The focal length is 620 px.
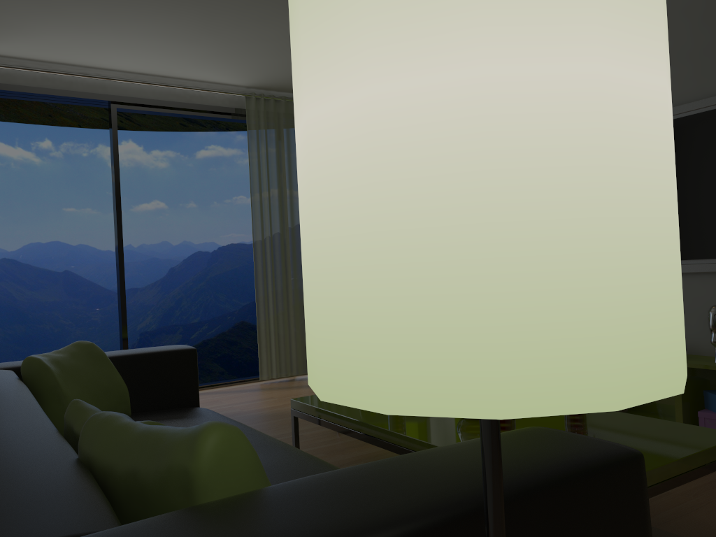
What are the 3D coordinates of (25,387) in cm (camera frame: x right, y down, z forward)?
(-109, 39, 204)

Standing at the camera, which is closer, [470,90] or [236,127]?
[470,90]

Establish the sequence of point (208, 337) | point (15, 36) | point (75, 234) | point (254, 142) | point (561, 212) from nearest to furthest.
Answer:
point (561, 212), point (15, 36), point (254, 142), point (75, 234), point (208, 337)

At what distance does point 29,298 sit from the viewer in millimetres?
10136

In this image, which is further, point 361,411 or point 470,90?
point 361,411

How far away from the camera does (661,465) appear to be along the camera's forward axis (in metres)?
1.75

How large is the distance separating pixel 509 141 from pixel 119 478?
94 cm

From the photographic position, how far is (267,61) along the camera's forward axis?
4886 millimetres

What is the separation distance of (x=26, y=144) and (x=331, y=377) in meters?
11.4

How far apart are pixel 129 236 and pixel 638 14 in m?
11.4

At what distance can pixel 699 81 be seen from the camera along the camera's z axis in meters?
3.39

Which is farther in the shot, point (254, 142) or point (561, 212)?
point (254, 142)

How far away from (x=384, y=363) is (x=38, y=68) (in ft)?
16.8

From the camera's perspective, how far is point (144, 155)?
36.4 ft

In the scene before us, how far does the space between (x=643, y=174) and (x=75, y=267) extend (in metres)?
11.3

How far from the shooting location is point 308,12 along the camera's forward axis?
0.42 m

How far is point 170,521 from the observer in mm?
793

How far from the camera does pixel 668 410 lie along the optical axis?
358 centimetres

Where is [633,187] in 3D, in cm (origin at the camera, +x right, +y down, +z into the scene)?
(16, -5, 37)

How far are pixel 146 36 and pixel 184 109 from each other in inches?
44.4

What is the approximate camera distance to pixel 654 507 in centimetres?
232

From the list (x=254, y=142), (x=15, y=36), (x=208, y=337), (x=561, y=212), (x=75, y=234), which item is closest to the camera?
(x=561, y=212)

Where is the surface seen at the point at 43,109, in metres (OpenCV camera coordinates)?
(-5.25, -2.66, 10.37)
